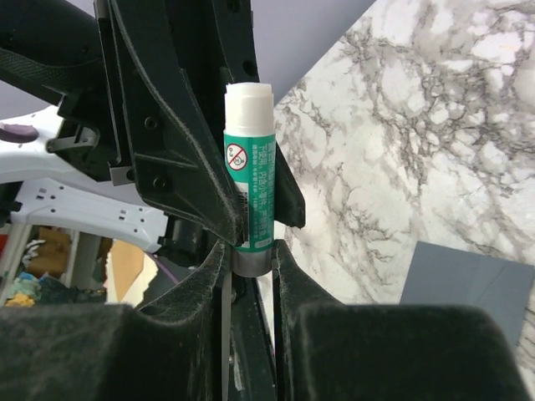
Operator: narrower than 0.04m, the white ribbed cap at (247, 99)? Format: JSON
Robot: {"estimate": true}
